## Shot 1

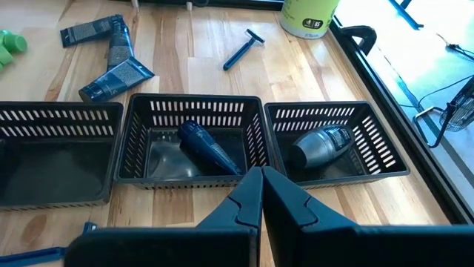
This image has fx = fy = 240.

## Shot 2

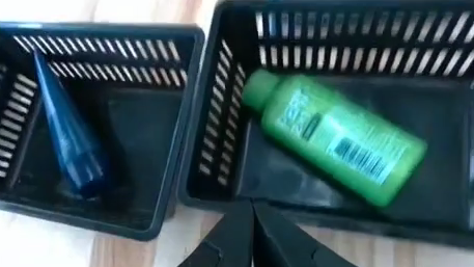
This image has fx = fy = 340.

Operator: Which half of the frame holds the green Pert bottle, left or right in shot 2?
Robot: right
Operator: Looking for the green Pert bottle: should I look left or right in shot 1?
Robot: left
